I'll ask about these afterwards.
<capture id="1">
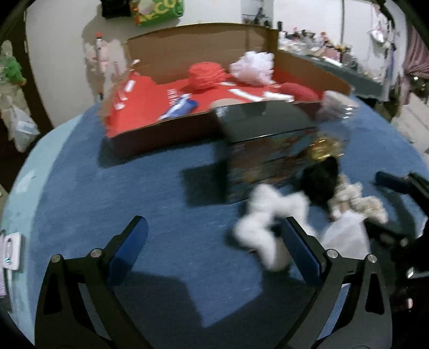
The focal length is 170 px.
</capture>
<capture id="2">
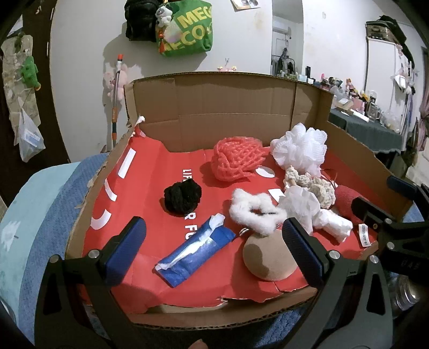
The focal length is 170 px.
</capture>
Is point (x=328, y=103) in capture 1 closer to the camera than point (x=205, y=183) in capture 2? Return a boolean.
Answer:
True
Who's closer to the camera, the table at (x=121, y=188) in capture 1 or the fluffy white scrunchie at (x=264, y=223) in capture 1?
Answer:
The fluffy white scrunchie.
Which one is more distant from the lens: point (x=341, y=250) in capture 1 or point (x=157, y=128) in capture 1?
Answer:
Point (x=157, y=128) in capture 1.
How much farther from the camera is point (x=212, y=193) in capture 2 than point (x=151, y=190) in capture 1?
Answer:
6.4 centimetres.
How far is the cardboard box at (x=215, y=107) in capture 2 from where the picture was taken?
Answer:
25.7 centimetres.
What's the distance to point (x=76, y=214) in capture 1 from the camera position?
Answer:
12.3 centimetres.
